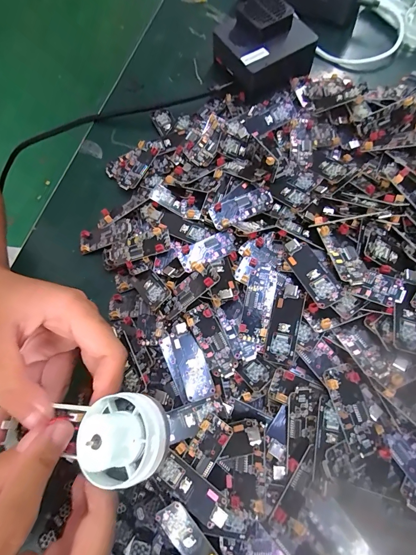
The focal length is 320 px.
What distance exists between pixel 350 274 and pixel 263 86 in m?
0.222

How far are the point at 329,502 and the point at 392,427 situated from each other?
0.063m

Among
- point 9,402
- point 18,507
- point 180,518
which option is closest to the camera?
point 18,507

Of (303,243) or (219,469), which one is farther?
(303,243)

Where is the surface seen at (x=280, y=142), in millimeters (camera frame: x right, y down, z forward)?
(63, -118, 275)

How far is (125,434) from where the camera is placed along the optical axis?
0.451 feet

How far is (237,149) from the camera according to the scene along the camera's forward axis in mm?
274

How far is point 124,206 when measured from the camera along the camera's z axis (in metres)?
0.268

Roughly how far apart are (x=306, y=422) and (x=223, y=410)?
51 millimetres

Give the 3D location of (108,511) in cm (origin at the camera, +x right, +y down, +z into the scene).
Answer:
(-4.6, 10.9, 14.7)

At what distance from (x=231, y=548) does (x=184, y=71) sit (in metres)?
0.404

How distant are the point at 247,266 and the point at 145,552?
185mm

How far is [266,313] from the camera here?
0.212 m

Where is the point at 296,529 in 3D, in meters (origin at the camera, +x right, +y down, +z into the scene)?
(0.049, 0.139, 0.174)

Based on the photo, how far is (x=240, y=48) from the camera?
290 mm

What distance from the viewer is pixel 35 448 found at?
145mm

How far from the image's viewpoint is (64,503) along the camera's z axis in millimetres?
201

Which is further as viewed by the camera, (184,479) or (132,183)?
(132,183)

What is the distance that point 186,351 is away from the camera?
0.217 meters

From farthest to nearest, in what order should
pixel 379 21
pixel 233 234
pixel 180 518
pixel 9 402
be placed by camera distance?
pixel 379 21 > pixel 233 234 > pixel 180 518 > pixel 9 402

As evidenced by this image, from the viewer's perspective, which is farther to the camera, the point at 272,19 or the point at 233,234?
the point at 272,19

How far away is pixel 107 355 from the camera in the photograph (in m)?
0.172

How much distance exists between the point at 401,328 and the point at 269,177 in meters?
0.142
